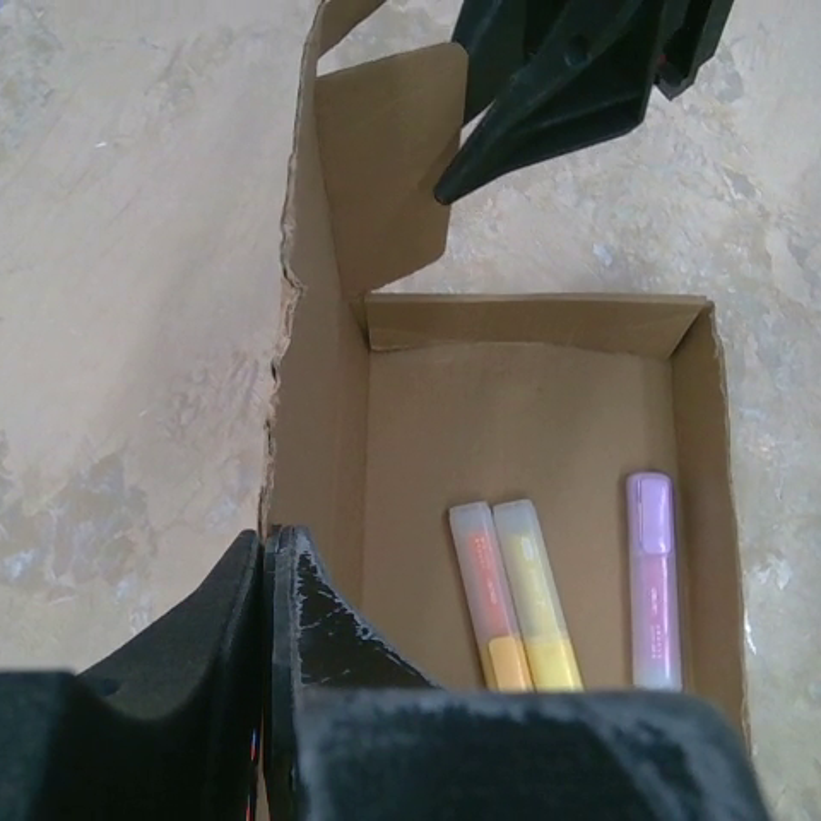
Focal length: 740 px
If the next step is grabbing the orange highlighter at pixel (x=472, y=529), which way, left or right in the camera image, should the gripper head?
=> Right.
If columns are counted from the image's left edge, is the purple highlighter at pixel (x=649, y=486)'s column number minus the orange highlighter at pixel (x=472, y=529)'s positive or negative?
=> Positive.
